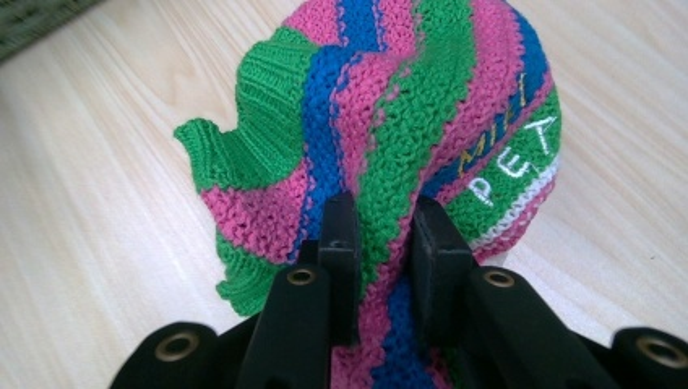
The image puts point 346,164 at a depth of 9.7 centimeters.
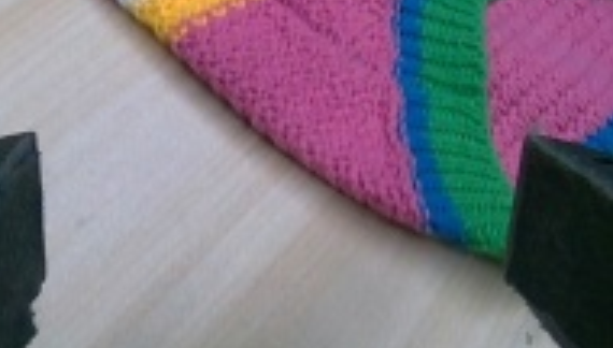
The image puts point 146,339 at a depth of 13.0 centimeters.
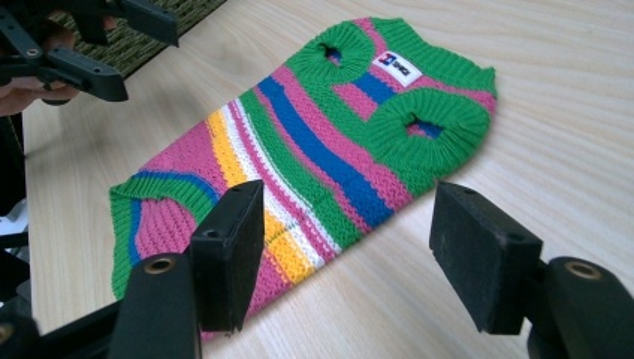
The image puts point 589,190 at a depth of 14.6 centimeters.
